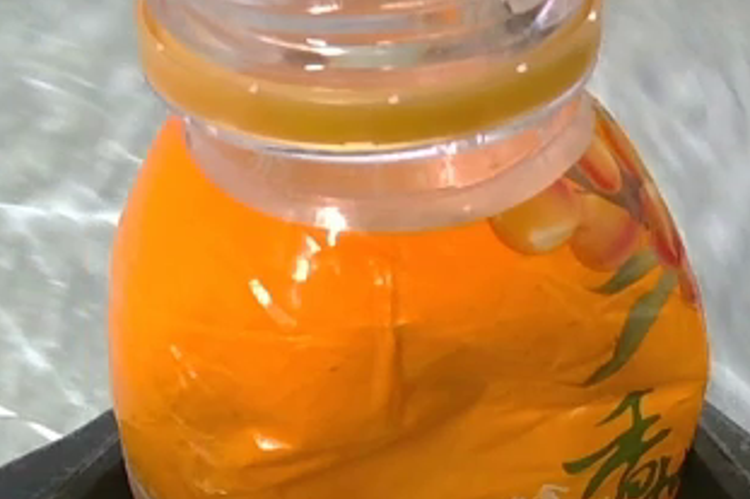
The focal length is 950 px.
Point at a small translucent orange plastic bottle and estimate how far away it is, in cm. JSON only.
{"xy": [408, 329], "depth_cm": 8.0}
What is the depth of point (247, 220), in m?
0.080
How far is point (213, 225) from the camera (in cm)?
8.1
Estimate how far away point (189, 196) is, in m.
0.083
